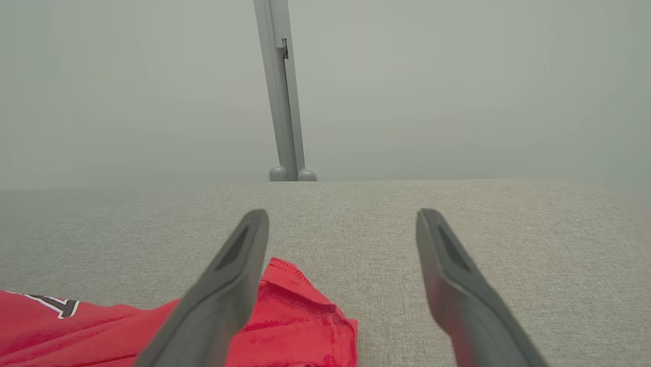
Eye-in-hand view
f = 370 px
**How far is the spot at pixel <107, 85> from where the picture was taken? I need it in cm. Roughly is fine.**
~76 cm.

**Could you work out the distance between the spot at pixel <107, 85> and the spot at pixel <122, 64>? I need it in cm. Roughly is fine.**
~6 cm.

**Need depth of the spot at pixel <91, 350> from the camera. I need it in cm. Roughly is fine.**
~22 cm.

**what depth is the spot at pixel <552, 120> at
I need it in cm. Roughly is fine.**
~66 cm.

**So how far away from us is the spot at pixel <583, 101> in this picture? I need it in cm. Roughly is fine.**
~64 cm.

**Could you check which is nearer to the camera, the spot at pixel <122, 64> or the spot at pixel <199, 185>?**
The spot at pixel <199, 185>.

**I'd like the distance from the camera to the spot at pixel <474, 203>. I need it in cm. Roughly is fine.**
~40 cm.

